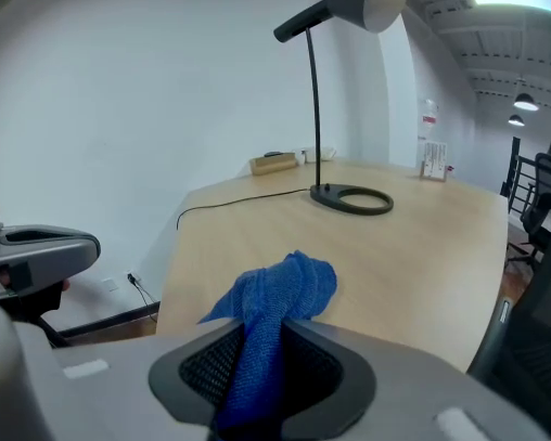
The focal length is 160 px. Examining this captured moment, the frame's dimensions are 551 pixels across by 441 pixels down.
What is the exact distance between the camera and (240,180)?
2.700 ft

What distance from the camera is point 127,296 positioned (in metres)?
0.83

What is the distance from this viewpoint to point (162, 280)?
0.92 m

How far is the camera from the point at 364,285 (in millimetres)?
166

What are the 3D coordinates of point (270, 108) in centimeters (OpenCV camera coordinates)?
(-2.2, -65.2, 86.9)

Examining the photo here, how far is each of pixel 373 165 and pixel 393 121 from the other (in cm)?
56.4

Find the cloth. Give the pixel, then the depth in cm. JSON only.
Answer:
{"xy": [281, 287], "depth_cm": 10.9}

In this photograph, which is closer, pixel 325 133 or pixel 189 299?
pixel 189 299

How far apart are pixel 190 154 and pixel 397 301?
3.169 ft

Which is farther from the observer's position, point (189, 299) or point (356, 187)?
point (356, 187)

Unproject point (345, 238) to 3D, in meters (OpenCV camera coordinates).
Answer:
(0.113, 0.028, 0.252)

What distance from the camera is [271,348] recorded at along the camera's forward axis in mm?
78

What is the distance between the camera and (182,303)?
0.565 feet

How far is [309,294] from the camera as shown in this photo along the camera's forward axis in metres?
0.12

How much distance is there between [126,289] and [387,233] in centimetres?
141.7

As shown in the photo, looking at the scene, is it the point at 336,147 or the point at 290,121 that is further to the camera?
the point at 336,147

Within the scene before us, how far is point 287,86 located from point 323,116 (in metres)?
0.31

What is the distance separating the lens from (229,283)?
19.9 centimetres
